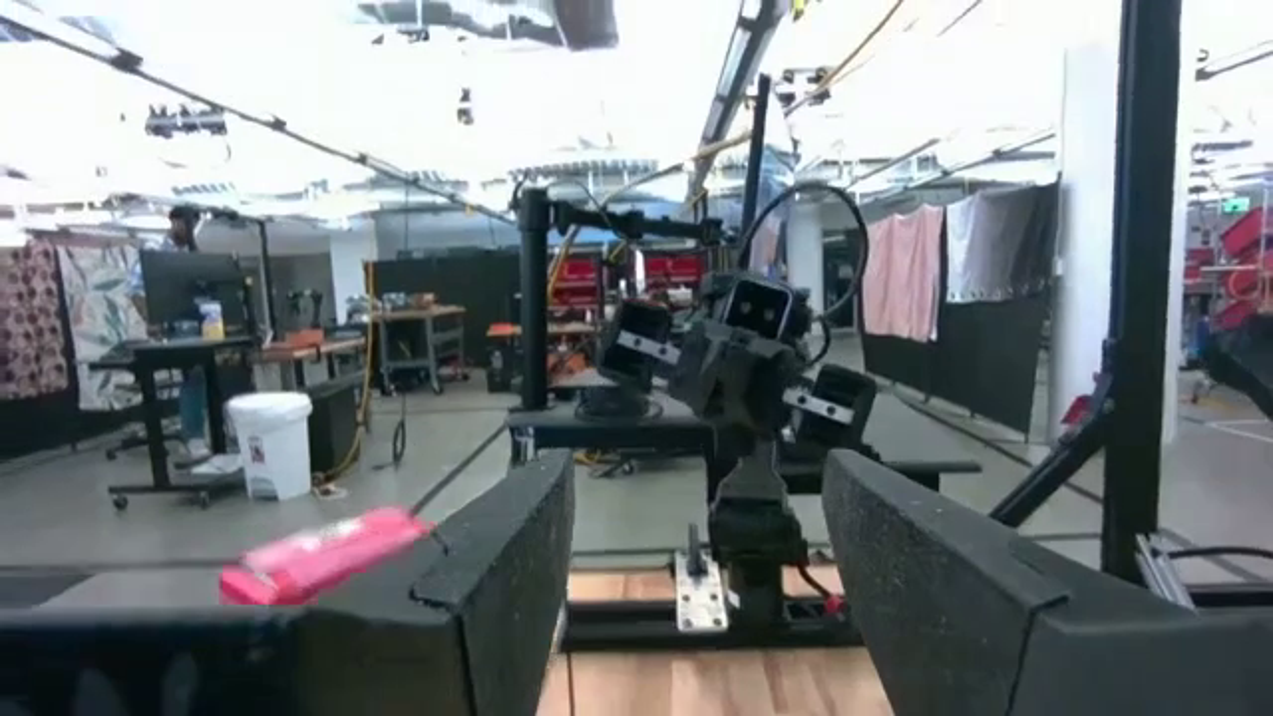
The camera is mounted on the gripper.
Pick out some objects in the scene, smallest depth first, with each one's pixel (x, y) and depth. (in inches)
- standing desk: [144, 360]; 141.8 in
- white bucket: [271, 428]; 143.1 in
- computer monitor: [176, 281]; 143.2 in
- gray towel: [999, 241]; 163.0 in
- patterned cloth: [32, 360]; 184.9 in
- patterned cloth: [96, 287]; 195.2 in
- pink towel: [904, 267]; 223.1 in

